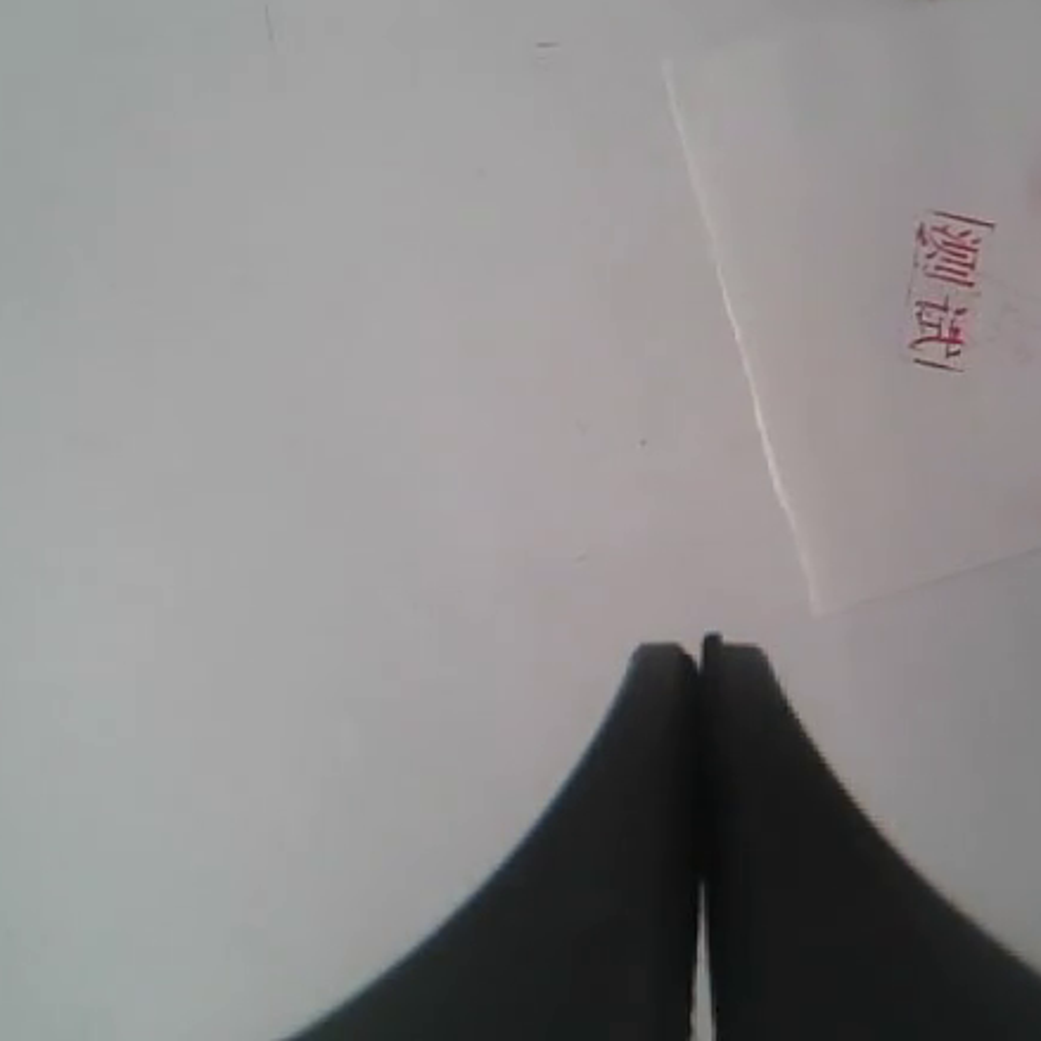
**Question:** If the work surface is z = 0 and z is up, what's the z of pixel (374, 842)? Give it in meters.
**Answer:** 0.000

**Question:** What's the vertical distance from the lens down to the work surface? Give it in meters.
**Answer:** 0.270

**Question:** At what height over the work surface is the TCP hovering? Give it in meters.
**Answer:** 0.149

